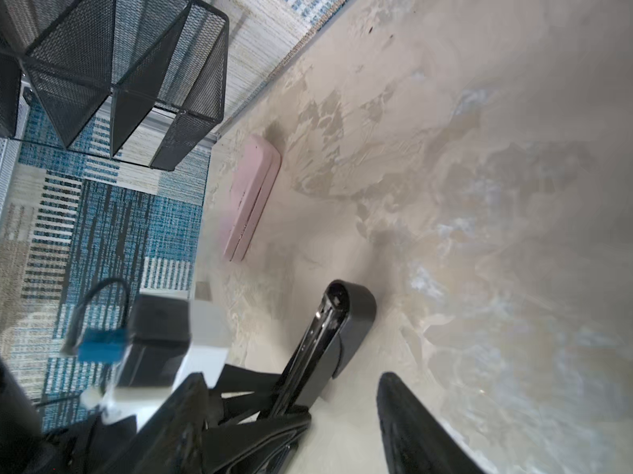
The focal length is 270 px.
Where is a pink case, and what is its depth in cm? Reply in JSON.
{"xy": [257, 167], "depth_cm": 32.5}
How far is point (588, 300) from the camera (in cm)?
10.5
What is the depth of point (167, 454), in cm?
6.7
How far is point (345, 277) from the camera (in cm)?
21.6
